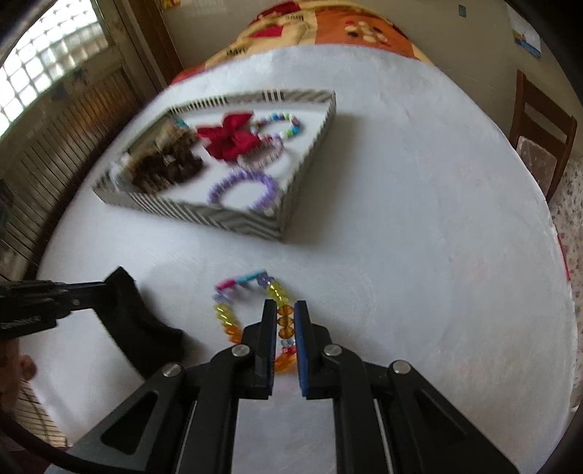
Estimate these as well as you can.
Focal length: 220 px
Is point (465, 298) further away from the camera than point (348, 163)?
no
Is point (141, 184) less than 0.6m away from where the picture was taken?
yes
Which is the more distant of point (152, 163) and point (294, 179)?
point (152, 163)
